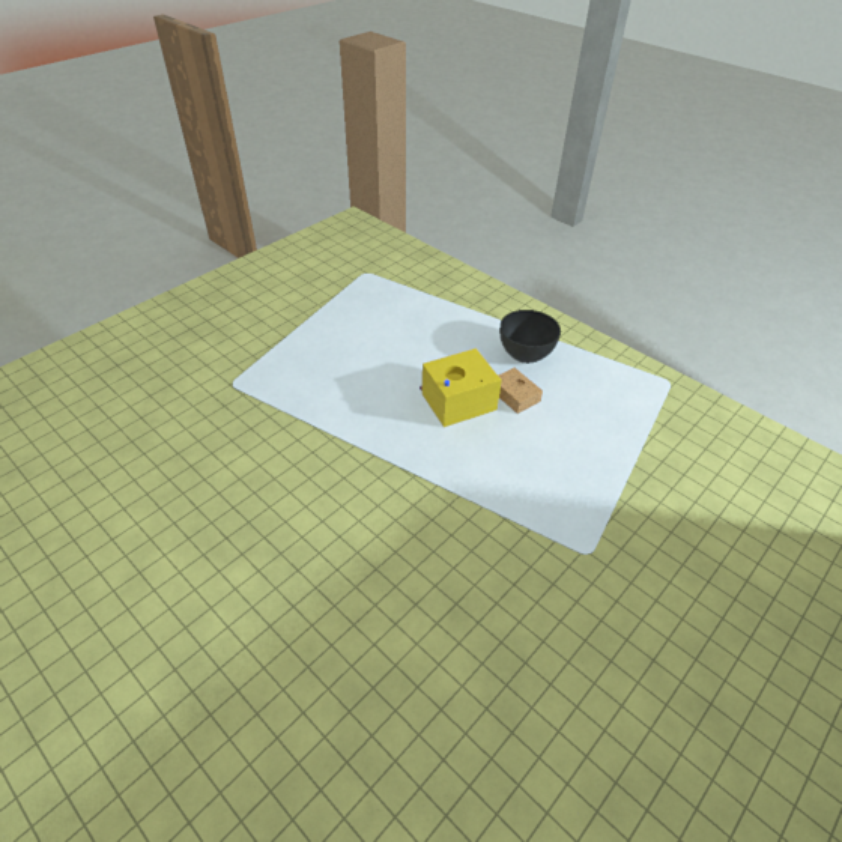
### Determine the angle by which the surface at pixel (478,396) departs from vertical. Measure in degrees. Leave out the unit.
1

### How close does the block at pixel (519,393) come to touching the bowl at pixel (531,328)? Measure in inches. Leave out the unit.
1

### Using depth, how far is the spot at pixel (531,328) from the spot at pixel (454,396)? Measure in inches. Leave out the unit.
10

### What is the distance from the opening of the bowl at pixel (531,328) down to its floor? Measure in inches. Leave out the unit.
2

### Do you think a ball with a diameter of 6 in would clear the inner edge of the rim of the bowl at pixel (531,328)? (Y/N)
N

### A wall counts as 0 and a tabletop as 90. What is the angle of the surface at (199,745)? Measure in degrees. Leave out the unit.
90

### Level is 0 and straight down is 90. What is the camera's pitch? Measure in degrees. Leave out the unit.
46

